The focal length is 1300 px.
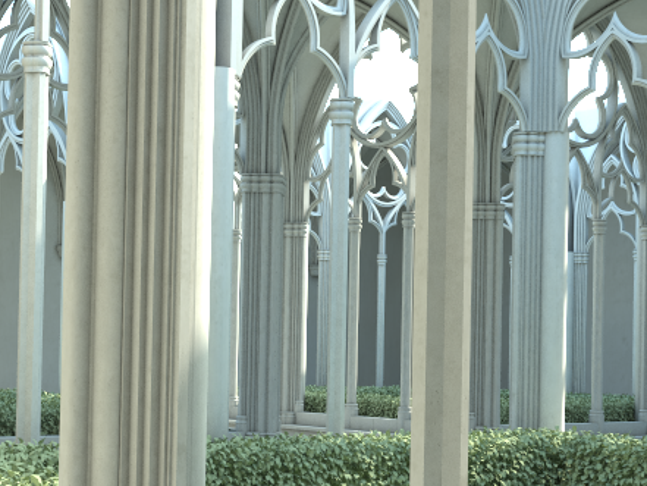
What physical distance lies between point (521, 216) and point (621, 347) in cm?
2067

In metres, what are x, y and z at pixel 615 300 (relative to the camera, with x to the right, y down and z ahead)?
(7.40, 1.49, 34.18)

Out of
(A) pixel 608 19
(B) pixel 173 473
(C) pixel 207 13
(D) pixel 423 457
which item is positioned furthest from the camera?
(A) pixel 608 19

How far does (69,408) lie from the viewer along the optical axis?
499 centimetres

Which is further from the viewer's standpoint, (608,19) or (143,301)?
(608,19)

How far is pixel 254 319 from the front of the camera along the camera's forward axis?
690 inches

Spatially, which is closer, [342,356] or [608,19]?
[342,356]

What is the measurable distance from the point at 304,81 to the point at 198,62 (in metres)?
18.7

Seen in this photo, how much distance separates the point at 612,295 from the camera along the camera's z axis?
34.3 m

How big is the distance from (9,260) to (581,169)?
43.4ft

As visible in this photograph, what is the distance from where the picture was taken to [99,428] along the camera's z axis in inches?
196

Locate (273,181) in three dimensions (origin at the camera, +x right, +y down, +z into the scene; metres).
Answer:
(-0.68, -0.83, 17.66)

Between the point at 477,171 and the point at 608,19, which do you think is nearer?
the point at 477,171

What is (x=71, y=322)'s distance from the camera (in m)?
5.02

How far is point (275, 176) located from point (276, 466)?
7808 mm

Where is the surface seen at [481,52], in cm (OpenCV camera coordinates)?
(240, -291, 2060)

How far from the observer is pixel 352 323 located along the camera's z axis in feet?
75.3

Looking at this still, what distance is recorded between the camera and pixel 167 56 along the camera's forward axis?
5.10 metres

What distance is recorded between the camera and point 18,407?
9.97 metres

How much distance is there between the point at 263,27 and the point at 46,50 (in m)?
7.50

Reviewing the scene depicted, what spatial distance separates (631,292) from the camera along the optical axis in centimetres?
3386

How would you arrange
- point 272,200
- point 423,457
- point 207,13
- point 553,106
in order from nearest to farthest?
point 423,457 → point 207,13 → point 553,106 → point 272,200

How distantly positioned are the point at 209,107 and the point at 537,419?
9.40 metres
